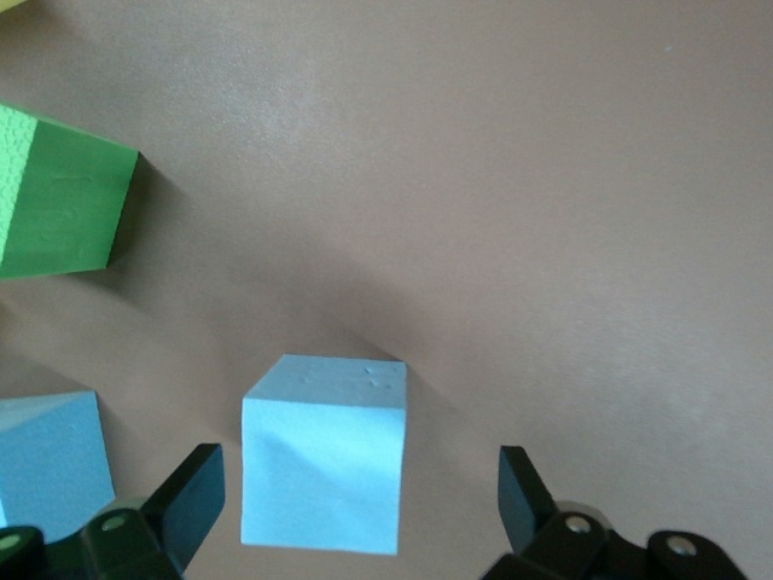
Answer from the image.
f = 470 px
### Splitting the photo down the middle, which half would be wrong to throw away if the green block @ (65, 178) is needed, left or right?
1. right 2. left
2

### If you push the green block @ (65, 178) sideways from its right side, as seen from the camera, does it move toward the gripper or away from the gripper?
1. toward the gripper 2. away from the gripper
2

